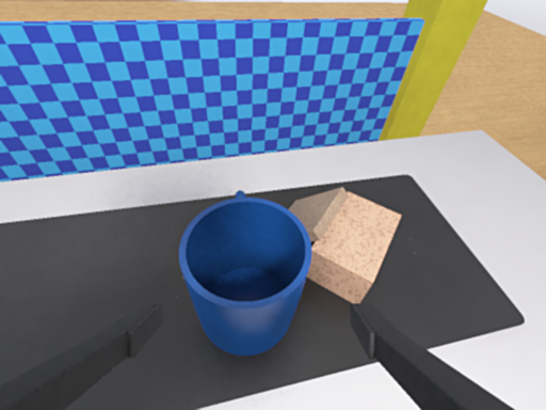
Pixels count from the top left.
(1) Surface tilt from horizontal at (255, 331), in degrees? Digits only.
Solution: 89
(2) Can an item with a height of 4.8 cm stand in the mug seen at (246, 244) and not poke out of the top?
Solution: yep
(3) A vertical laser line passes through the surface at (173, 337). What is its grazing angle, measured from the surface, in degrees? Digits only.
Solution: 90
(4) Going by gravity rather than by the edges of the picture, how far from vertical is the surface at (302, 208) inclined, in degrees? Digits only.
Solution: 44
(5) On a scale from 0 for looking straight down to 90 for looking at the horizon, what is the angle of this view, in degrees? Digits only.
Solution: 43
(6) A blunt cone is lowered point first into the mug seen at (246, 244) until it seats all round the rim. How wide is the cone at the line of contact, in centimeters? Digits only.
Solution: 8.9
